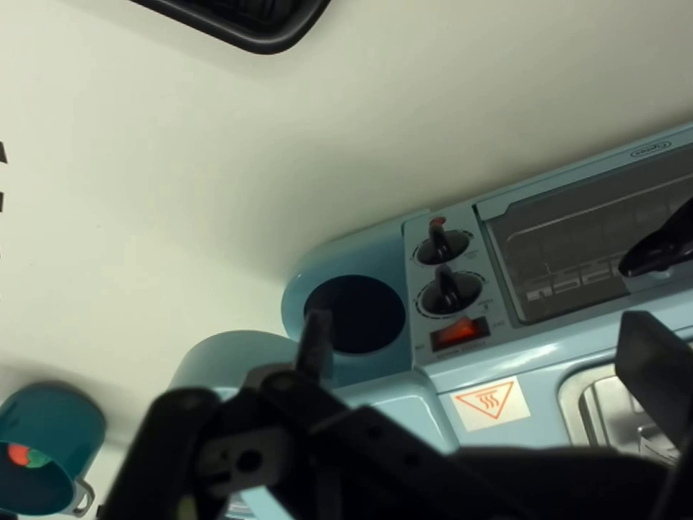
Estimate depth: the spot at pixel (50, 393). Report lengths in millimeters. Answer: roughly 556mm
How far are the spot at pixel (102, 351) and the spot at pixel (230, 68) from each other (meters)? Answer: roughly 0.320m
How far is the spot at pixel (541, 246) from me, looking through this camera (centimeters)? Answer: roughly 32.2cm
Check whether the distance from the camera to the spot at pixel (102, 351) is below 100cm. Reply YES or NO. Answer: YES
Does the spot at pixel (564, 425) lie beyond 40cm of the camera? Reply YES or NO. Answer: NO
